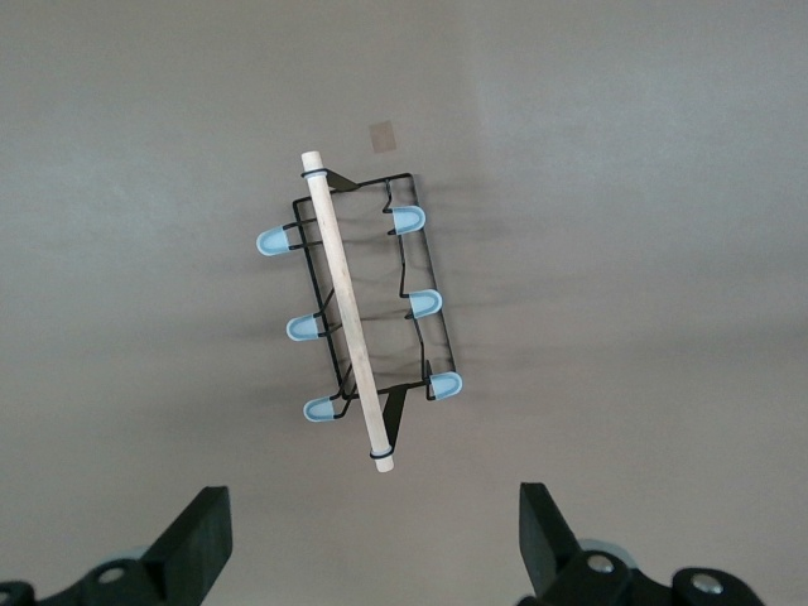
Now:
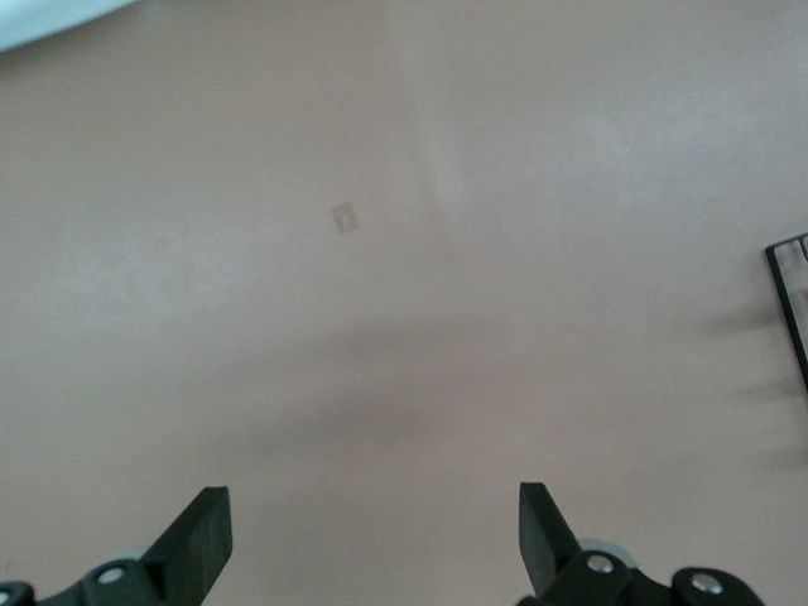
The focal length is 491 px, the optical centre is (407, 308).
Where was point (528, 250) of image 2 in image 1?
[565, 192]
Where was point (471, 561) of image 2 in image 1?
[468, 497]
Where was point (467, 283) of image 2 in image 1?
[501, 219]
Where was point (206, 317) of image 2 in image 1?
[215, 228]
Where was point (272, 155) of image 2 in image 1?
[309, 59]
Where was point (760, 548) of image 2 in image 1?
[734, 493]
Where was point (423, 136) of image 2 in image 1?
[475, 62]
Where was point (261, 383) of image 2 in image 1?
[270, 304]
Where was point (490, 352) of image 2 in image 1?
[514, 291]
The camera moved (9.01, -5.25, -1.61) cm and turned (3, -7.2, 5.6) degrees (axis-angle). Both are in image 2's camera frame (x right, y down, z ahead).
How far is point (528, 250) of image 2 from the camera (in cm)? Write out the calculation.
Same point in image 1: (565, 192)
Lens distortion: small
Corrected for the turn = (565, 192) rotated by (-3, 7.2, -5.6) degrees = (622, 195)
Parallax in x = 622 - 528 = 94 px
Pixels from centre = 622 - 407 = 215 px
Depth = (focal length * move right - pixels from centre * move ahead) / parallax = (491 * 9.01 - 215 * (-1.61)) / 94 = (4423.91 - (-346.15)) / 94 = 4770.06 / 94 = 50.7 cm
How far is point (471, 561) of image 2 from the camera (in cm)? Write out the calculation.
Same point in image 1: (468, 497)
Lens distortion: small
Corrected for the turn = (468, 497) rotated by (-3, 7.2, -5.6) degrees = (555, 522)
Parallax in x = 555 - 471 = 84 px
Pixels from centre = 555 - 407 = 148 px
Depth = (focal length * move right - pixels from centre * move ahead) / parallax = (491 * 9.01 - 148 * (-1.61)) / 84 = (4423.91 - (-238.28)) / 84 = 4662.19 / 84 = 55.5 cm
